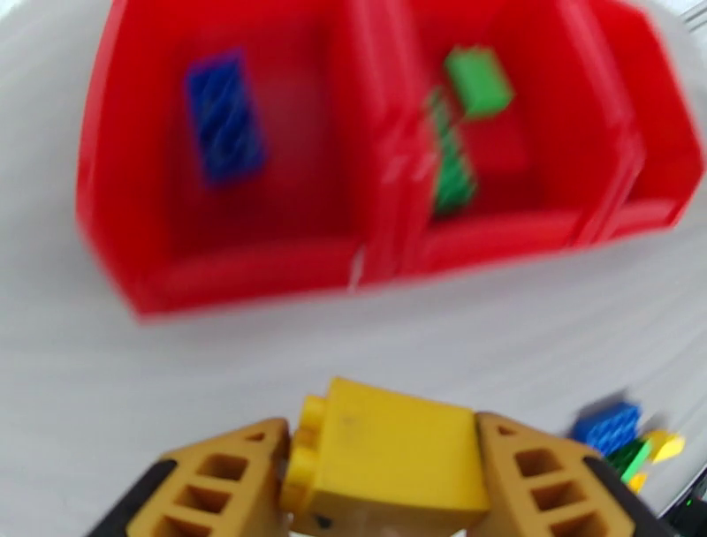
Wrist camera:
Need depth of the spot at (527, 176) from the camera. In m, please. approximately 0.214 m
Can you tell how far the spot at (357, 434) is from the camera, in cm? approximately 6.6 cm
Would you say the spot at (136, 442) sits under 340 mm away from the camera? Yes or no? yes
